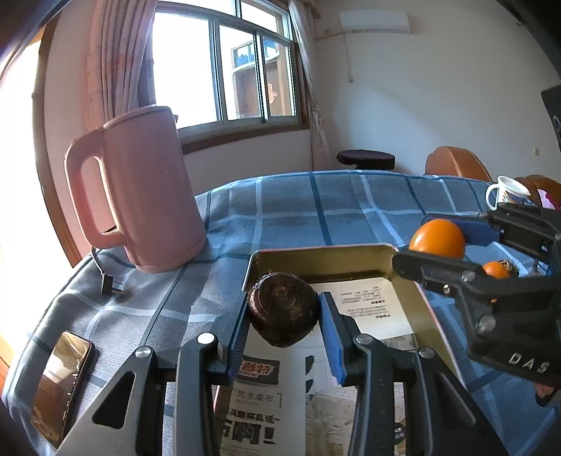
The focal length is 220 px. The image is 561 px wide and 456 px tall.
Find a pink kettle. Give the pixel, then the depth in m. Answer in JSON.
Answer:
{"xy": [140, 189], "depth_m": 0.230}

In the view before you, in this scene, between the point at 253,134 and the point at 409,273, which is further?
the point at 253,134

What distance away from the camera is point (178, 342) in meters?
0.17

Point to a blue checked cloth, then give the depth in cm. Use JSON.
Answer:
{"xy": [298, 210], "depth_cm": 36.7}

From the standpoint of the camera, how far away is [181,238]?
0.29 metres

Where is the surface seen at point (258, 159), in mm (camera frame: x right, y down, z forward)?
(-188, -638, 1588)

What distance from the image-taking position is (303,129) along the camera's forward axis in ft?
6.92

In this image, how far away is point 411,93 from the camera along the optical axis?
1.64m

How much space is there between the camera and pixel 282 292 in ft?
0.35

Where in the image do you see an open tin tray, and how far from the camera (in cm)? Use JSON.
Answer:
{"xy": [351, 258], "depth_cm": 21.9}

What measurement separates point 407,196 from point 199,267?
1.300 ft

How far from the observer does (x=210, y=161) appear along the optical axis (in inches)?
46.84

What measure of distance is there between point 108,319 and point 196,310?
0.420 ft

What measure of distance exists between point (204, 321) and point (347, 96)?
8.875ft

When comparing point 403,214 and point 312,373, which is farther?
point 403,214

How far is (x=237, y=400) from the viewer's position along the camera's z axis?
12.1 centimetres

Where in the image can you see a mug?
(507, 195)

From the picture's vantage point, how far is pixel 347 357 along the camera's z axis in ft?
0.23

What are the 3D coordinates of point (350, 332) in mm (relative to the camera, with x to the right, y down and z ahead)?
(29, 39, 84)

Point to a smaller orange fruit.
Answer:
(495, 269)

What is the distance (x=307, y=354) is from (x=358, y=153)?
229.6 cm

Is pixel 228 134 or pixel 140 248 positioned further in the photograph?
pixel 228 134

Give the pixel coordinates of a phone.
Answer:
[60, 386]
